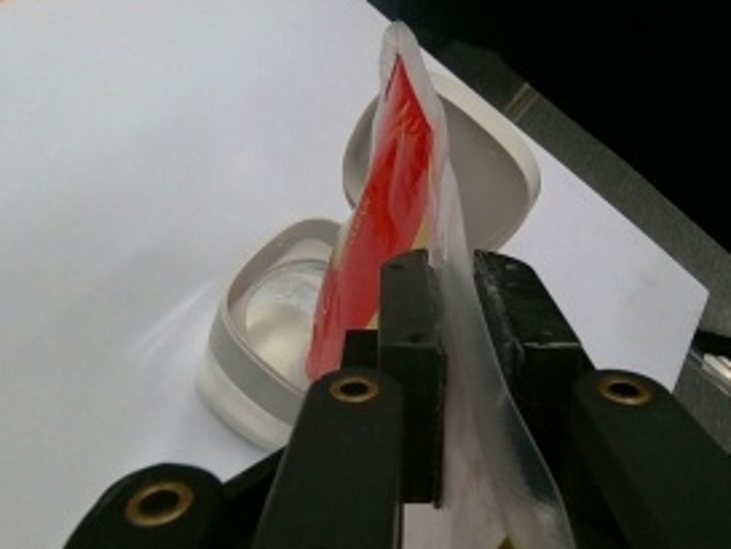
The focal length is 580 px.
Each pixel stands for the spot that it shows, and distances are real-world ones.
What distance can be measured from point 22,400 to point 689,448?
0.295 meters

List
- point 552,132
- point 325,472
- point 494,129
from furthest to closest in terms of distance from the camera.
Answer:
point 552,132 > point 494,129 > point 325,472

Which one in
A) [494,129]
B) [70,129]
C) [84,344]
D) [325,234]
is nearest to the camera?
[494,129]

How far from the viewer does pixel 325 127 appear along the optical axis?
16.18 inches

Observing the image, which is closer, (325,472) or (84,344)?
(325,472)

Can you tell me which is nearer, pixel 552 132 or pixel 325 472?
pixel 325 472

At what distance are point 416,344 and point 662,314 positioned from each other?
0.417 metres

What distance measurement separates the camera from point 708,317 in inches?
53.04

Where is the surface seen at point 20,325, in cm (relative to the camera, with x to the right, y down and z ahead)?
(-16.9, 2.5, 29.2)

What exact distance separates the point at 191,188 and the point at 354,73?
0.163m

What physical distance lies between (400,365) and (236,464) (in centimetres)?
23.9

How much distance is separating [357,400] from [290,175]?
0.325 m

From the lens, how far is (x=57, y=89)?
0.356 meters

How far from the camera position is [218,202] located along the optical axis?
358 mm

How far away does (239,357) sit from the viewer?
0.221 meters

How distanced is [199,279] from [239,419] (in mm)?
86

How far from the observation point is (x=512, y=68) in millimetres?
1192

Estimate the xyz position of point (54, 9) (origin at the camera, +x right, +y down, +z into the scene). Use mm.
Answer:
(-196, -168, 381)

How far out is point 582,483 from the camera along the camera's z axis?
0.070m

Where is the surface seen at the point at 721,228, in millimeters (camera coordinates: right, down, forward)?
(724, -93, 1144)

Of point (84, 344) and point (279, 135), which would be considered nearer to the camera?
point (84, 344)

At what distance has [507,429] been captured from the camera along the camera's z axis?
0.254ft

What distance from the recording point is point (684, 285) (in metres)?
0.455
